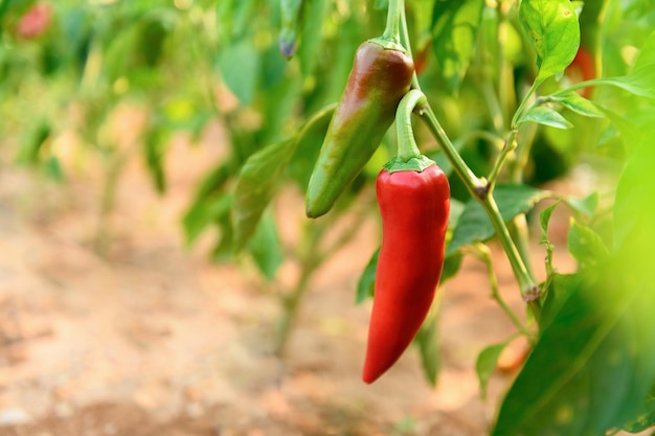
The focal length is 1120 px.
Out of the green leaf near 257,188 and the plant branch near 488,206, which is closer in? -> Comparing how far the green leaf near 257,188 and the plant branch near 488,206 are from the camera, the nearer is the plant branch.
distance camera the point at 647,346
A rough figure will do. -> The image puts the point at 647,346 at a depth of 431 millimetres.
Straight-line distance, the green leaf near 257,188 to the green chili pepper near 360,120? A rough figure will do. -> As the crow flies, the green leaf near 257,188 to the green chili pepper near 360,120 is 122 millimetres.
